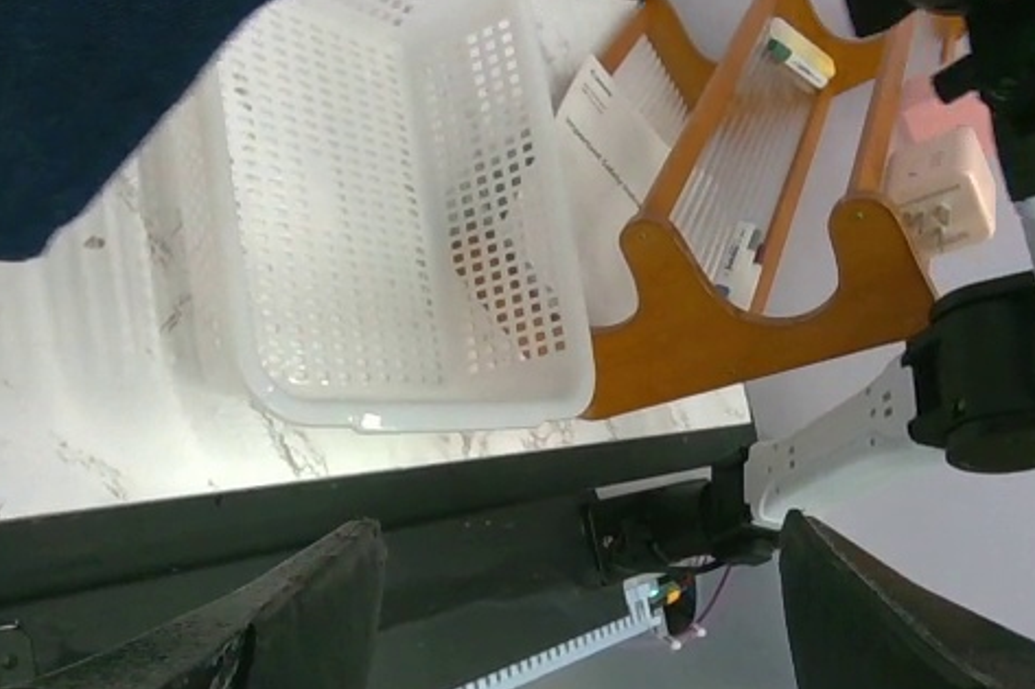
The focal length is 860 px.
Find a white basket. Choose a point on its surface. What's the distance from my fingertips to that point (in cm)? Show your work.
Where the fingertips would meet: at (578, 539), depth ≈ 14.9 cm
White basket: at (353, 187), depth ≈ 59.1 cm
Ahead = object depth - fingertip depth = 59.1 - 14.9 = 44.2 cm
Right of the fingertips ≈ -16.1 cm
Down from the fingertips ≈ -18.8 cm
Total distance = sqrt(ahead^2 + right^2 + down^2) = sqrt(44.2^2 + (-16.1)^2 + (-18.8)^2) = 50.7 cm
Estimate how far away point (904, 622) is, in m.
0.097
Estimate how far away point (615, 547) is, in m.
0.713
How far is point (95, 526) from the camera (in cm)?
42.3
